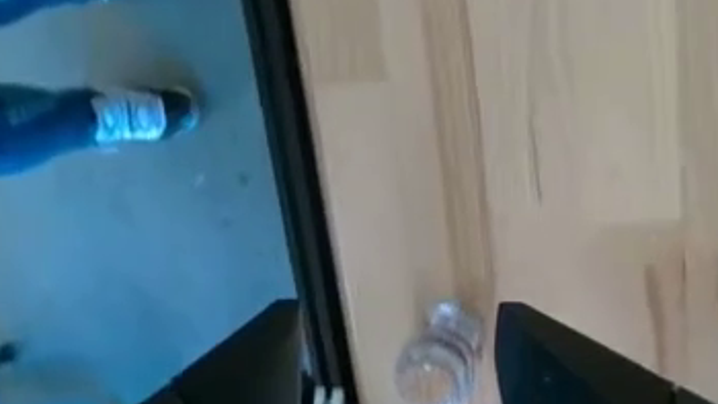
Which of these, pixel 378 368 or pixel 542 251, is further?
pixel 378 368

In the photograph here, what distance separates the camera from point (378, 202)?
15.13 inches

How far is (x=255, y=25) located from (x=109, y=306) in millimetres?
1374

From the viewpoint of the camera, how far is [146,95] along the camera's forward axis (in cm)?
130.8

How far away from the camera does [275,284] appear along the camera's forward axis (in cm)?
141.0

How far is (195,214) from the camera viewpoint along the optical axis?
143.3 centimetres

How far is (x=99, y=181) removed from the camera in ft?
4.918

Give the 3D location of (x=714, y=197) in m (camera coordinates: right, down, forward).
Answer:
(0.171, -0.002, 0.323)

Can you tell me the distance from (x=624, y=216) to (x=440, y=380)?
0.125 meters

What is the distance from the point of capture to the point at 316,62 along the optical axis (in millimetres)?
375

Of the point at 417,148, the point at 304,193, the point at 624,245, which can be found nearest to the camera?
the point at 624,245

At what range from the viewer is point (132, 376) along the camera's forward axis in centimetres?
162.4

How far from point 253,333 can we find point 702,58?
290 mm

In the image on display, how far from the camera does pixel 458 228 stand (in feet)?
1.219

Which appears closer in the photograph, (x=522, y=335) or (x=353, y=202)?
(x=522, y=335)

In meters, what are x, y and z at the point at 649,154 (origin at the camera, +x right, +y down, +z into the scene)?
(0.141, -0.023, 0.328)

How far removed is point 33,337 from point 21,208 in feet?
1.159
